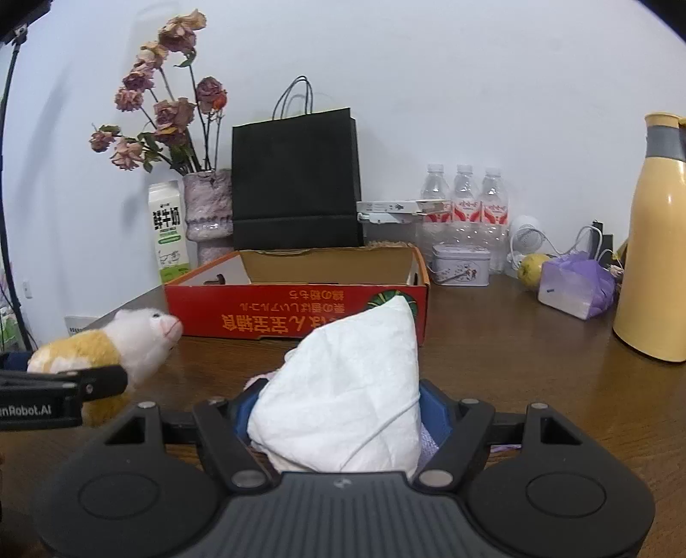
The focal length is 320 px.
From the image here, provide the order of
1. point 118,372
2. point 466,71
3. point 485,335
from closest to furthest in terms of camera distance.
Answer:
point 118,372
point 485,335
point 466,71

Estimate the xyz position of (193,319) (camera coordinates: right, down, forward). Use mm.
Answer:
(-194, 13, 378)

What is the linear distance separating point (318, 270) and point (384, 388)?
0.461m

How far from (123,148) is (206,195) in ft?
0.698

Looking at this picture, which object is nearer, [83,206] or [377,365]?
[377,365]

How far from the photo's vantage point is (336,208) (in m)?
0.562

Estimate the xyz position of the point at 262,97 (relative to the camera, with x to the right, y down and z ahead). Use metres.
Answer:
(-0.189, -0.492, 0.603)

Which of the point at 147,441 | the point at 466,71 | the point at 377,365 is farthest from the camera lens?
the point at 466,71

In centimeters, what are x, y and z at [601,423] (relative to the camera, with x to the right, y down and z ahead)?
(21.8, 9.6, 19.1)

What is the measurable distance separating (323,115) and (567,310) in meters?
0.531

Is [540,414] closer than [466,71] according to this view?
Yes

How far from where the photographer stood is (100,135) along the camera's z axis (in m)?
0.485

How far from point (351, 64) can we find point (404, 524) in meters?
0.766

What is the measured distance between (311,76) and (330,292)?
22.06 inches

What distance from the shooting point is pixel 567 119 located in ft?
1.639

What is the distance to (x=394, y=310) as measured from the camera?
6.05 inches

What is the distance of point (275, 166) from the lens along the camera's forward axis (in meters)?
0.558

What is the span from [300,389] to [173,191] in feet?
2.121

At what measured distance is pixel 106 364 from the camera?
151mm

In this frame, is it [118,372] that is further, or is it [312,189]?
[312,189]

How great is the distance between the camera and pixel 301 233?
0.591m

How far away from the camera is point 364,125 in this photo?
60.1 centimetres

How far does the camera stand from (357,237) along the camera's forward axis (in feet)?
1.878
